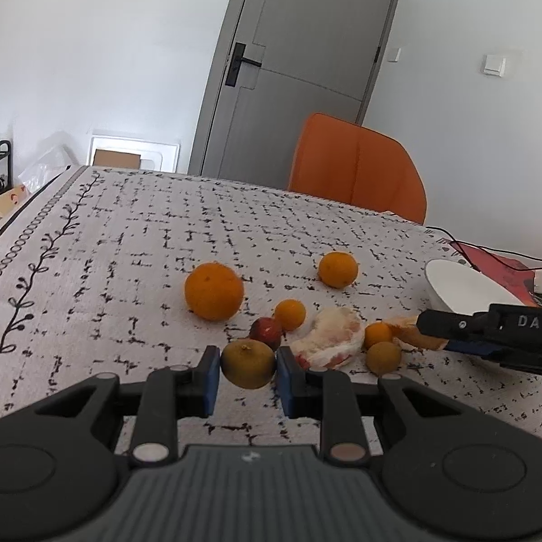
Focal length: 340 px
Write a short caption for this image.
A robotic gripper picks up a small round fruit at a table.

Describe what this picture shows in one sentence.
A black gripper holds a small round brownish-yellow fruit above a table with a patterned cloth, where other fruits and a white dish sit in front of an orange chair and a grey door.

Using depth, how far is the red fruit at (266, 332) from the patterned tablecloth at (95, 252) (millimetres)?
162 millimetres

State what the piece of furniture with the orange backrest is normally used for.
Sitting on

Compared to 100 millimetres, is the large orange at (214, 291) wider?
no

